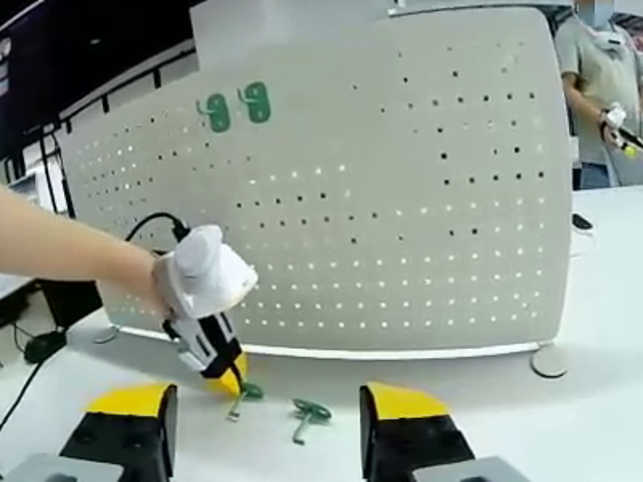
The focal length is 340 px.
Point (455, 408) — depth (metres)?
0.293

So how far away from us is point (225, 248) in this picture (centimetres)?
29.1

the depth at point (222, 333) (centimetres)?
34.4

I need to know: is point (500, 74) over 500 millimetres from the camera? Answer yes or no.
no

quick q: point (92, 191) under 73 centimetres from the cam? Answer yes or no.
yes

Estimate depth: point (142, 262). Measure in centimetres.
28.1

